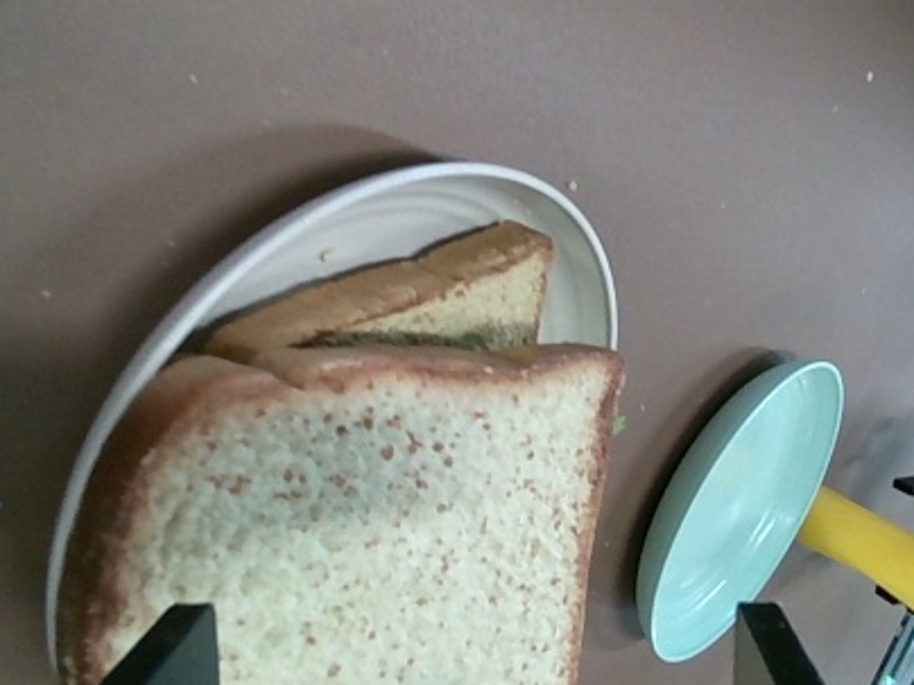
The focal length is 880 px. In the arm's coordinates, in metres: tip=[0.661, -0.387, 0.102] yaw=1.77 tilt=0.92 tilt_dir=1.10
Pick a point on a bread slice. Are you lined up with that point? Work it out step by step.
Bread slice: at (378, 512)
Where the gripper would land if it went straight down: (296, 462)
Error right in the image ≈ 0.014 m
Error up in the image ≈ -0.024 m
Image right, in the arm's axes = (cos(yaw), sin(yaw)) = (cos(1.77), sin(1.77)) = (-0.198, 0.980)
Image up, in the arm's axes = (-sin(yaw), cos(yaw)) = (-0.980, -0.198)
Move = error right * image right + error up * image up = 0.014 * (-0.198, 0.980) + (-0.024) * (-0.980, -0.198) = (0.021, 0.018) m
Goal = tip + move = (0.661, -0.387) + (0.021, 0.018) = (0.682, -0.369) m
Distance to move = sqrt(0.021^2 + 0.018^2) = 0.028 m
Lined up (within 0.02 m)? 0.028 >= 0.02, so no
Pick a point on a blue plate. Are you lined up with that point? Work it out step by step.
Blue plate: at (736, 505)
Where the gripper would land if it went straight down: (296, 462)
Error right in the image ≈ 0.295 m
Error up in the image ≈ -0.286 m
Image right, in the arm's axes = (cos(yaw), sin(yaw)) = (cos(1.77), sin(1.77)) = (-0.198, 0.980)
Image up, in the arm's axes = (-sin(yaw), cos(yaw)) = (-0.980, -0.198)
Move = error right * image right + error up * image up = 0.295 * (-0.198, 0.980) + (-0.286) * (-0.980, -0.198) = (0.222, 0.346) m
Goal = tip + move = (0.661, -0.387) + (0.222, 0.346) = (0.883, -0.041) m
Distance to move = sqrt(0.222^2 + 0.346^2) = 0.411 m
Lined up (within 0.02 m)? 0.411 >= 0.02, so no
